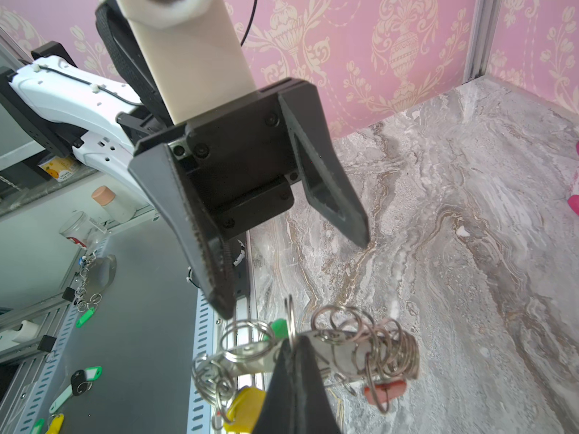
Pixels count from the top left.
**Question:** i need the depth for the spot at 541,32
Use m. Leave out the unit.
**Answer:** 0.499

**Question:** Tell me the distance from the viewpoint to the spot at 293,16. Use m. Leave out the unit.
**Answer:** 0.539

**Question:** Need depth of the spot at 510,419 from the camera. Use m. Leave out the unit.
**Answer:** 0.274

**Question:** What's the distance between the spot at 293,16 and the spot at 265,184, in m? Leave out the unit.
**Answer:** 0.555

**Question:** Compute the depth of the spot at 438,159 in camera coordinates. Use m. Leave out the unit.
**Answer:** 0.523

